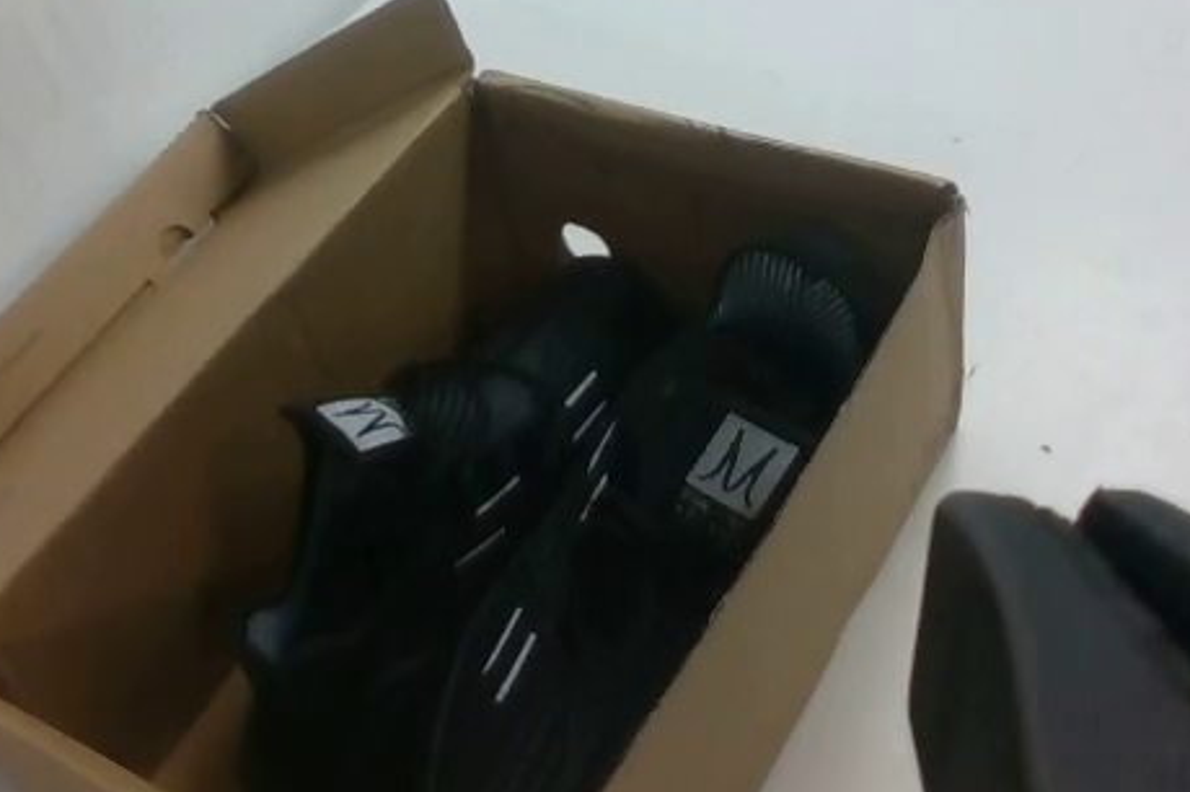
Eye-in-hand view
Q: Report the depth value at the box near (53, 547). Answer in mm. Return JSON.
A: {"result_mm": 531}
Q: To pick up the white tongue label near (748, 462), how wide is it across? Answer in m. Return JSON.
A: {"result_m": 0.024}
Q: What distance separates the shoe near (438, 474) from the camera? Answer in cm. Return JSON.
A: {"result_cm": 55.6}
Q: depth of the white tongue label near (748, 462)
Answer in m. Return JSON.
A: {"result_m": 0.487}
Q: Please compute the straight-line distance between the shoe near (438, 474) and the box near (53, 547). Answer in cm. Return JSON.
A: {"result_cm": 13.4}
